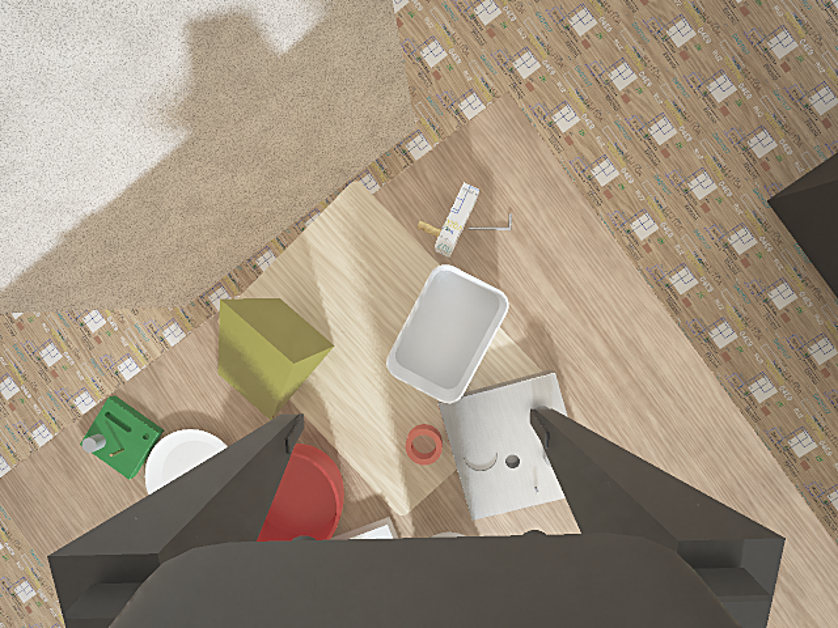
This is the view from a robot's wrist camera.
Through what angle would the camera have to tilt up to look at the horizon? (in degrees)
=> Roughly 85°
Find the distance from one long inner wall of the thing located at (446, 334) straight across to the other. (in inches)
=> Roughly 4 inches
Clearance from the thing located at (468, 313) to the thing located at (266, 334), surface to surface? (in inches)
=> Roughly 3 inches
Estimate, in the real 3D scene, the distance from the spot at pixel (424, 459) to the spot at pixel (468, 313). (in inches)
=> Roughly 8 inches
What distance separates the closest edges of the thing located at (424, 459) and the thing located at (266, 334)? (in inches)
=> Roughly 6 inches
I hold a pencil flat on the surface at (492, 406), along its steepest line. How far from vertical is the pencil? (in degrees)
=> Roughly 90°
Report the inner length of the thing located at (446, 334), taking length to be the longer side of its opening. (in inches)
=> Roughly 6 inches
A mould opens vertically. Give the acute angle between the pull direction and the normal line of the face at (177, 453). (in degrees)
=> Roughly 1°
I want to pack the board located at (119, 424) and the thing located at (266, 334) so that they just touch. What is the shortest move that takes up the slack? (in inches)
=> Roughly 4 inches
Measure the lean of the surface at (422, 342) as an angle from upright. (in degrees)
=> Roughly 90°
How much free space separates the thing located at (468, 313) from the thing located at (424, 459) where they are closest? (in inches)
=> Roughly 2 inches
